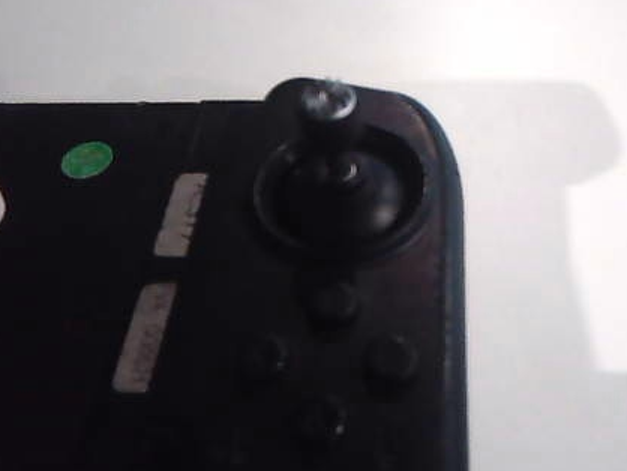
- What's the distance from my viewpoint to the spot at pixel [308, 287], in mm? No need to be exact. Reply in plain English.
- The spot at pixel [308, 287] sits about 102mm away.
- how far behind the remote control at [75, 326], depth-wise, is the spot at pixel [45, 165], in mm? No need to be exact. Reply in plain English.
- The spot at pixel [45, 165] is 26mm farther back.
- Which is nearer to us in this shot, the spot at pixel [180, 248] or the spot at pixel [62, 23]? Reply in plain English.
- It looks like the spot at pixel [180, 248] is nearer.
- what is distance of the spot at pixel [614, 341] to the camera
Give it in mm. No need to be exact. Reply in plain English.
- Close to 134mm.
- How far away does the spot at pixel [299, 50] sit from the point where this was shot, in mm? No need to be exact. Reply in plain English.
- The camera is 196mm from the spot at pixel [299, 50].
- Compute the depth of the spot at pixel [92, 341] in camera coordinates. Give it in mm. No need to be exact. Reply in plain English.
- It's roughly 116mm from the lens.
